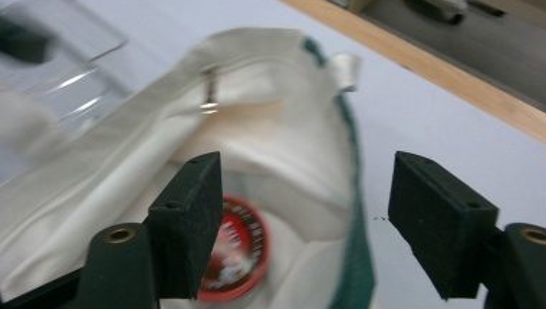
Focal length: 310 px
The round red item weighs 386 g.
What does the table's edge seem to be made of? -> It seems to be made of light-coloured wood.
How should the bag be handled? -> Grip its fabric edge gently and keep it upright so that nothing inside spills out.
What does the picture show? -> An open off-white bag with dark green trim and a round red item inside sits on a white table, with black gripper fingers in front.
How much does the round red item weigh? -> 386 g
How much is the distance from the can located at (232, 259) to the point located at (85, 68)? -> 308mm
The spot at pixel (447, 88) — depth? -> 438mm
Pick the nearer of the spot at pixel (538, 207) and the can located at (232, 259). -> the can located at (232, 259)
